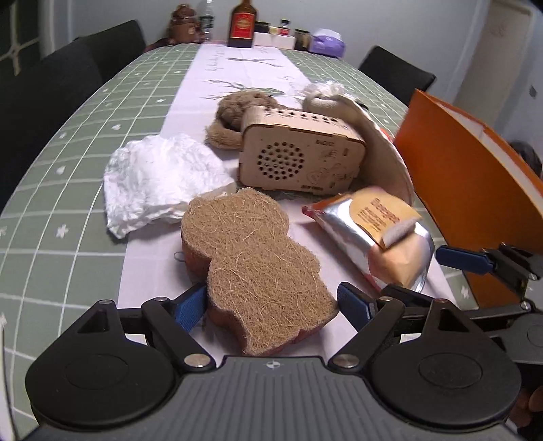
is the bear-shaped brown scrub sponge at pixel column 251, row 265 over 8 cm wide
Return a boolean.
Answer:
false
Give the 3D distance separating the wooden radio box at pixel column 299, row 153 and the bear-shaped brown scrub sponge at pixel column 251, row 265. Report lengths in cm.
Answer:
About 11.8 cm apart.
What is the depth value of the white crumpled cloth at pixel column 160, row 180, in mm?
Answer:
Somewhere near 202 mm.
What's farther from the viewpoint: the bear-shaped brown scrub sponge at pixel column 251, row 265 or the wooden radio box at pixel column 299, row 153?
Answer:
The wooden radio box.
